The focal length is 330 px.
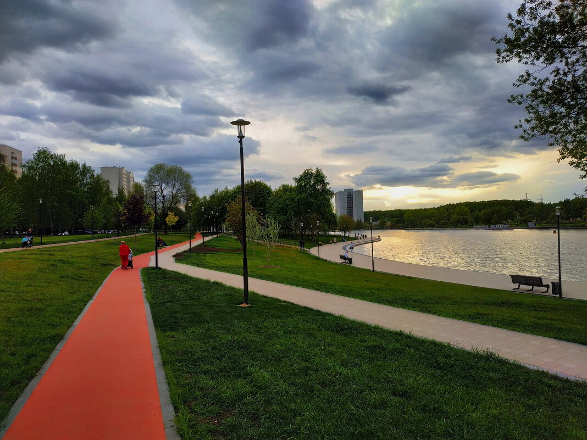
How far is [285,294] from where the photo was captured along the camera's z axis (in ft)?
39.0

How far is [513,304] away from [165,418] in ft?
41.2

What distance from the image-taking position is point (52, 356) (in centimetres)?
590

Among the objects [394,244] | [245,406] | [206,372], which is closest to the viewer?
[245,406]

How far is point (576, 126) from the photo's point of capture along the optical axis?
10.2m

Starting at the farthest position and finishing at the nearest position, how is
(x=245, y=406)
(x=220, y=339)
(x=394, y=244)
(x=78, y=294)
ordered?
1. (x=394, y=244)
2. (x=78, y=294)
3. (x=220, y=339)
4. (x=245, y=406)

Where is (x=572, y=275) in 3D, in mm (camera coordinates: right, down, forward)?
(19904, 3953, 23734)

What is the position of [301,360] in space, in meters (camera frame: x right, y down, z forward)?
(0.13, 2.27, 5.40)

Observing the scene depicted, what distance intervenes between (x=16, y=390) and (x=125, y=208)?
147ft

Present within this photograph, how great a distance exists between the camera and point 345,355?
5.54 metres

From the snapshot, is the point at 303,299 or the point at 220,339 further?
the point at 303,299

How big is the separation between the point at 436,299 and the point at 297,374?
8.81 m

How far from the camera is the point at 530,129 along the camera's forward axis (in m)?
10.9

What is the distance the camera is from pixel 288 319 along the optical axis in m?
7.98

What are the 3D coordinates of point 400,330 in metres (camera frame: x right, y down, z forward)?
(2.28, 2.35, 7.07)

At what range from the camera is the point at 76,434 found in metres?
3.62

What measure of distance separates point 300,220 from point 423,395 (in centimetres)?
5900

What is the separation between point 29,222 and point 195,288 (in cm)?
5580

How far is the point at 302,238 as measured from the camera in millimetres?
67562

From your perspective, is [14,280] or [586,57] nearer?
[586,57]

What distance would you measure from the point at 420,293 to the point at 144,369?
37.8 ft

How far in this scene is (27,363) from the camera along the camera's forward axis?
5570mm

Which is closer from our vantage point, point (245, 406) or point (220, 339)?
point (245, 406)
